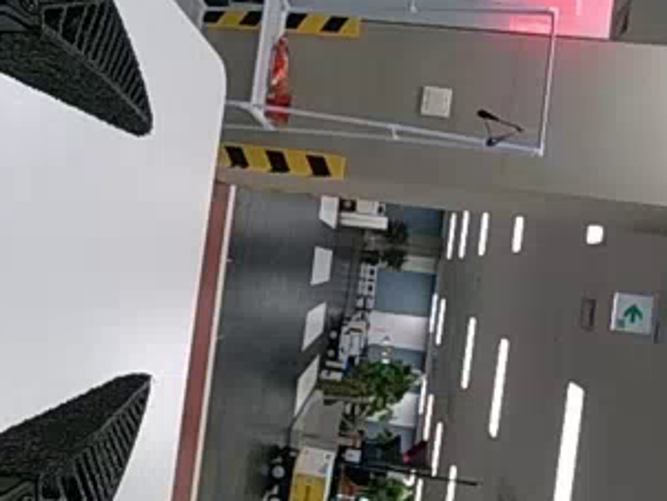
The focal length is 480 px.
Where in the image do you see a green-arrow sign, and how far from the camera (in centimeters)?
(634,313), 281.0 centimeters

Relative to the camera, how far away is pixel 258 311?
4154 mm

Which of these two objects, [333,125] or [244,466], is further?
[244,466]

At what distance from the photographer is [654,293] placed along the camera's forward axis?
2.93 metres

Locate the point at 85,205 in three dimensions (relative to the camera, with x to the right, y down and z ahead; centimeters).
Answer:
(-20.2, -3.7, 39.2)

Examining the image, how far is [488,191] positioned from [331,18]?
3.410 ft

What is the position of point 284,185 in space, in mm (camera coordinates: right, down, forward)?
(-259, -349, 2570)

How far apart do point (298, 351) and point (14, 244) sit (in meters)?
6.24

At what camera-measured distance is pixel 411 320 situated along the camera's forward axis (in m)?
10.50

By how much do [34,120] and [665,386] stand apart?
3.30 meters

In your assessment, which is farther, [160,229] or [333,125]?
[333,125]

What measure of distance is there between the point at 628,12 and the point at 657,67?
2.27 metres

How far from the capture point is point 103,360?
0.44 metres

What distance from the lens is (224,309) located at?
332.6cm

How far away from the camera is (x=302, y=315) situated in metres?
6.33

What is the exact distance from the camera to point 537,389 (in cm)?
487.5

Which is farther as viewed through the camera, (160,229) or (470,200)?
(470,200)

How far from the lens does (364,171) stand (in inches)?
82.91
